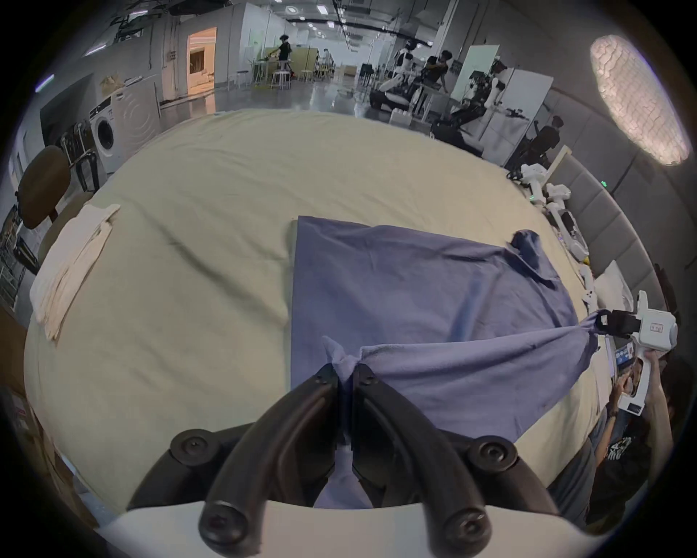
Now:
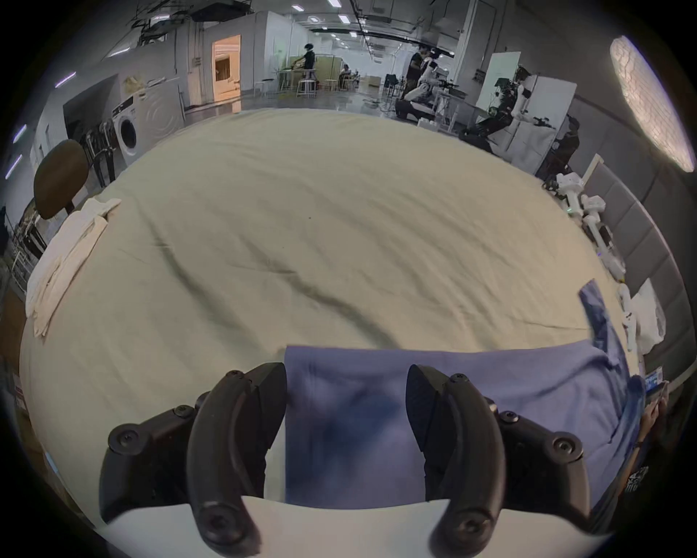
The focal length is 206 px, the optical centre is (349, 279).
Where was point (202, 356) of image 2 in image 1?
[225, 319]
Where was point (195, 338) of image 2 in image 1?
[219, 308]
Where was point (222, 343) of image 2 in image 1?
[239, 309]
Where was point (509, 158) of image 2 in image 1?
[481, 147]
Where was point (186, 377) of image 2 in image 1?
[214, 335]
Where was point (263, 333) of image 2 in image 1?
[267, 299]
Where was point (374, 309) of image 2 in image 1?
[340, 281]
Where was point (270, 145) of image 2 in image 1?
[253, 153]
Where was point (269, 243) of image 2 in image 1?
[265, 240]
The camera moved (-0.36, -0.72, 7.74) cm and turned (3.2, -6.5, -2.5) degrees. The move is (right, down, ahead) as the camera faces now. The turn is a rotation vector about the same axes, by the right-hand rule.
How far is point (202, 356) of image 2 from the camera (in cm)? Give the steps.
In image 1: (225, 319)
Lens distortion: too large to triangulate
Depth by eye ≈ 11.0 cm
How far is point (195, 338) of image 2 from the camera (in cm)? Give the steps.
In image 1: (219, 308)
Lens distortion: too large to triangulate
Depth by eye ≈ 11.6 cm
